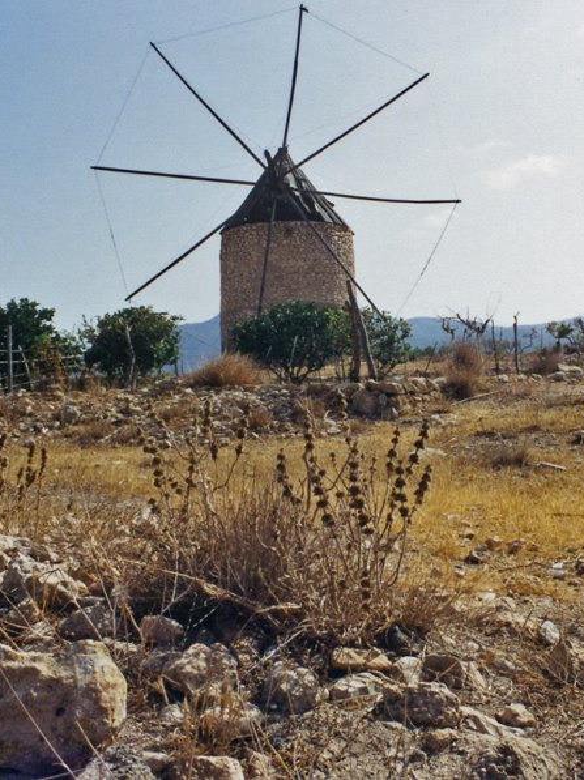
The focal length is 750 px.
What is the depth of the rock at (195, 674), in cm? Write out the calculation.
Edges: (161, 672), (238, 671)
Actual span ≈ 22.2 cm
Span in the image = √((238 − 161)² + (672 − 671)²) = 77 px
Distance = focal length × actual span / span in the image = 750 × 22.2 / 77 = 216.2 cm
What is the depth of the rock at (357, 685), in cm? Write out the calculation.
Edges: (329, 688), (386, 684)
Actual span ≈ 17.3 cm
Span in the image = √((386 − 329)² + (688 − 684)²) = 57 px
Distance = focal length × actual span / span in the image = 750 × 17.3 / 57 = 227.6 cm
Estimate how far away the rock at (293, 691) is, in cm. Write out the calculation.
Edges: (262, 689), (323, 689)
Actual span ≈ 17.8 cm
Span in the image = 323 − 262 = 61 px
Distance = focal length × actual span / span in the image = 750 × 17.8 / 61 = 218.9 cm
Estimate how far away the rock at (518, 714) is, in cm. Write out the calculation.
Edges: (495, 714), (536, 721)
Actual span ≈ 12.4 cm
Span in the image = √((536 − 495)² + (721 − 714)²) = 42 px
Distance = focal length × actual span / span in the image = 750 × 12.4 / 42 = 221.4 cm
